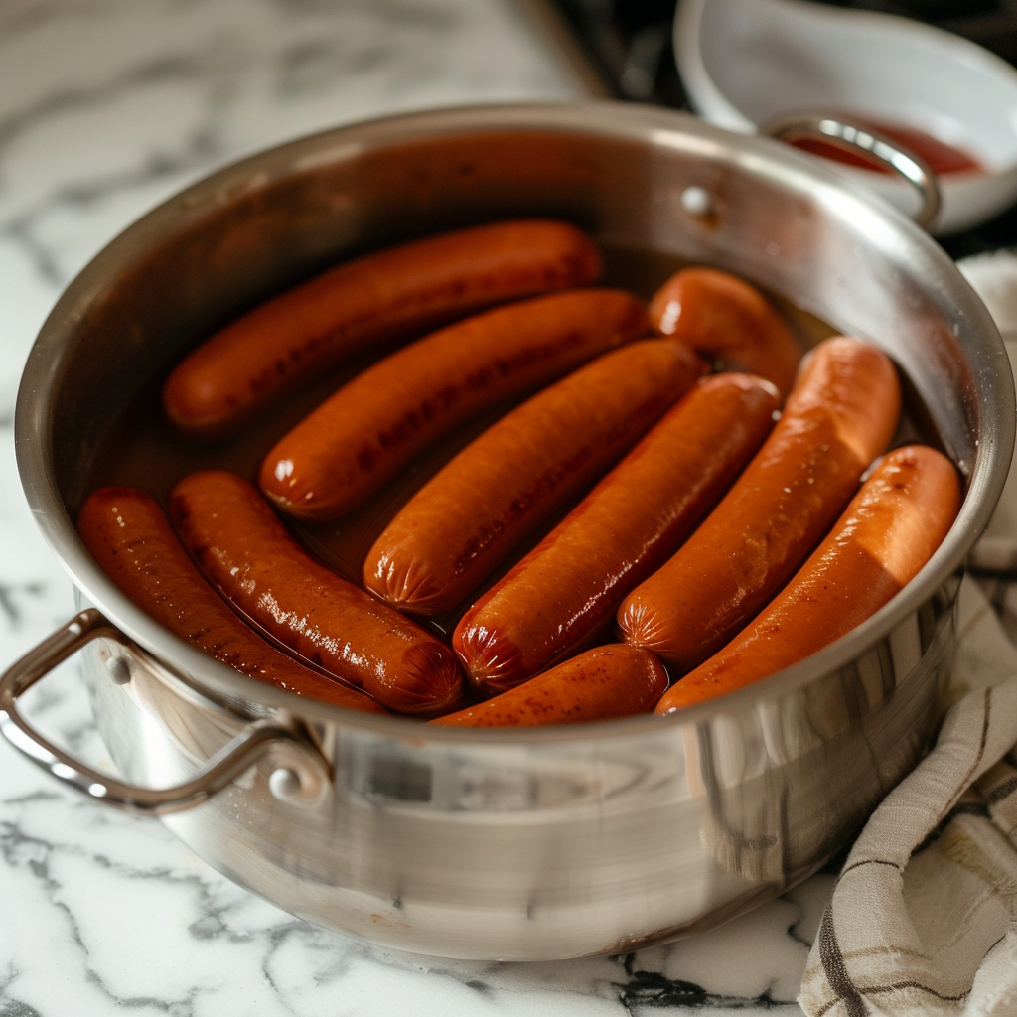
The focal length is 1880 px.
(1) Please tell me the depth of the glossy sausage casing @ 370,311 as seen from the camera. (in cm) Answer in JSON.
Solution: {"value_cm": 64.2}
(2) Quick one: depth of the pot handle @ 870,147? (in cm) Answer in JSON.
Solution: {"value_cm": 61.5}
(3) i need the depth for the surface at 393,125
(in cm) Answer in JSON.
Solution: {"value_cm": 64.4}
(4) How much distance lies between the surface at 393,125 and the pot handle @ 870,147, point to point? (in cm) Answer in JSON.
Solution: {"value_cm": 16.1}
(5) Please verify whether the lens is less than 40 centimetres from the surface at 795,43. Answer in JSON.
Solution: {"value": false}
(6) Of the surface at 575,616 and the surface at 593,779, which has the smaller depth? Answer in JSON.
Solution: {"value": "surface at 593,779"}
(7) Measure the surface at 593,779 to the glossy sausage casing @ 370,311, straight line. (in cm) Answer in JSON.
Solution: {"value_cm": 23.8}
